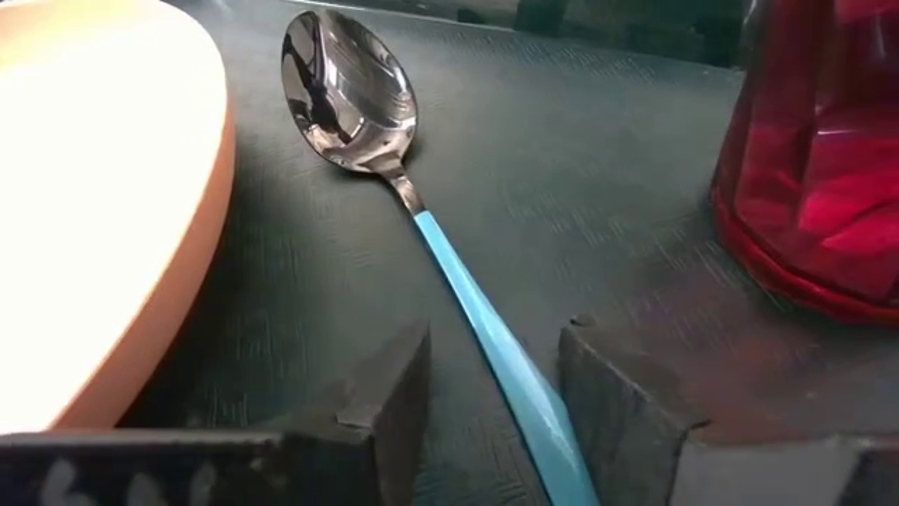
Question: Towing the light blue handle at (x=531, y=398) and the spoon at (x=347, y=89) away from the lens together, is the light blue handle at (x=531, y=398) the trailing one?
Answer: yes

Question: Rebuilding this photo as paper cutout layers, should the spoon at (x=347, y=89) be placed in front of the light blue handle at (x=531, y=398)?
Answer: no

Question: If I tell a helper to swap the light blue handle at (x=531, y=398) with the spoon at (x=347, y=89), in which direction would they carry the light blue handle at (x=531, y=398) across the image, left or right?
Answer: left

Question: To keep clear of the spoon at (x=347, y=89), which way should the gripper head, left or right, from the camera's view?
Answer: right

